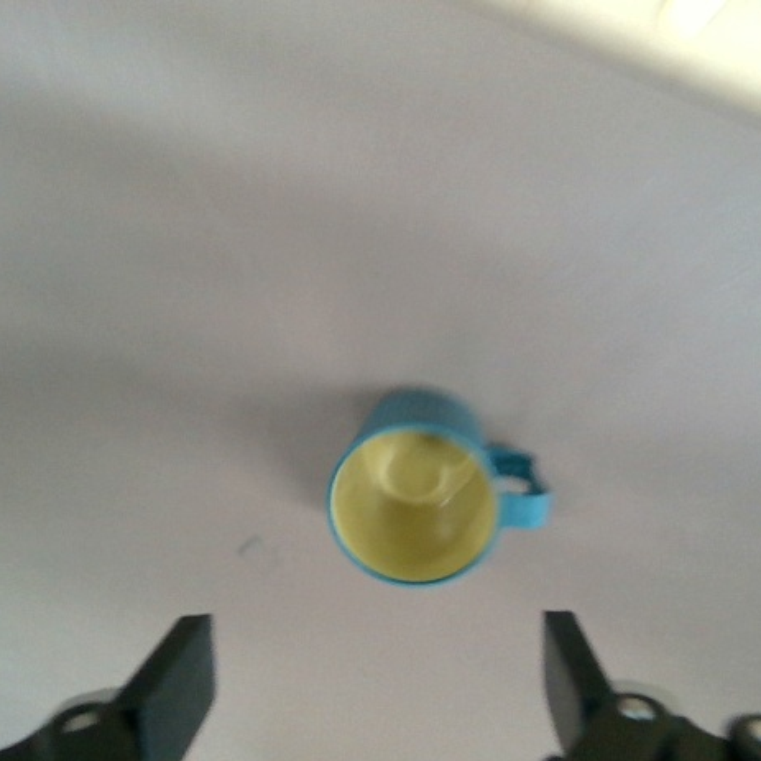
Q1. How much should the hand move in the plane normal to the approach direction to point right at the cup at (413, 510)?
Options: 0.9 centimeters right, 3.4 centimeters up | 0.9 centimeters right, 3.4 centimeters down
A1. 0.9 centimeters right, 3.4 centimeters down

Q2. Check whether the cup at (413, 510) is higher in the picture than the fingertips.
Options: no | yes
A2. yes

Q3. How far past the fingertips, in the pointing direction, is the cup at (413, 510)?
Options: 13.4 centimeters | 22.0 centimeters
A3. 22.0 centimeters

